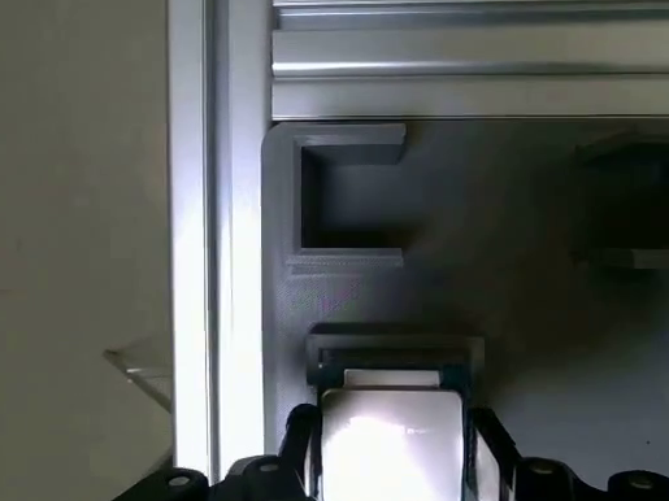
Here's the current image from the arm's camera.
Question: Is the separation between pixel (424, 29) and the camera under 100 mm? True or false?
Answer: False

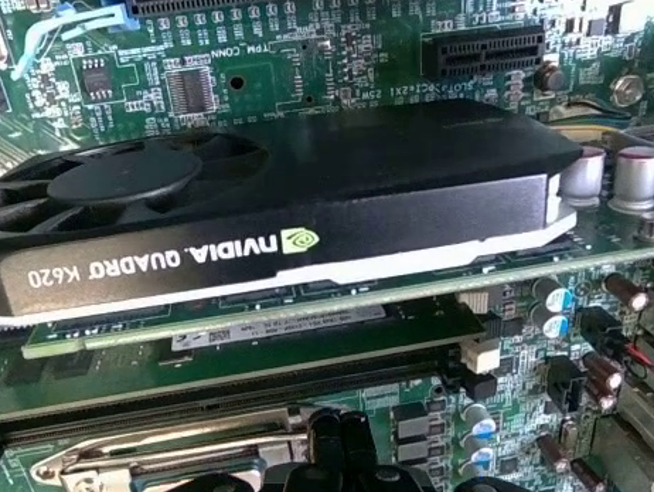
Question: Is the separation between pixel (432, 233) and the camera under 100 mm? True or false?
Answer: True

